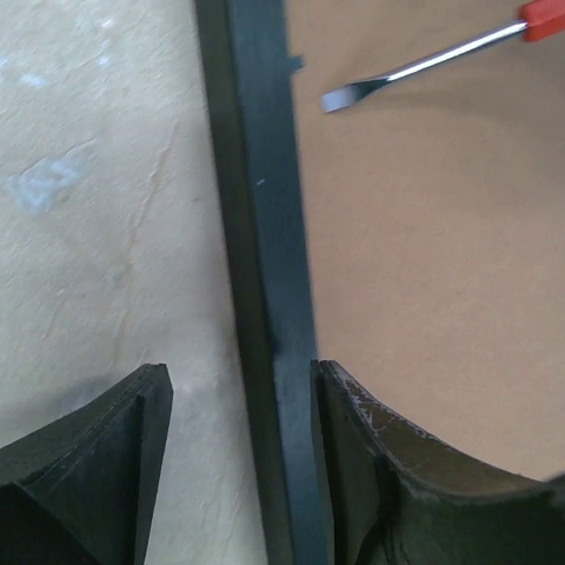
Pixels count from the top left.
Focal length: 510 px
Operator: how much do we shift the wrist sideways to center the fingers on the brown backing board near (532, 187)
I need it in m.
Robot: right 0.124 m
Operator: Along the gripper's forward direction, how far do the fingertips have left to the brown backing board? I need it in m.
Robot: 0.099 m
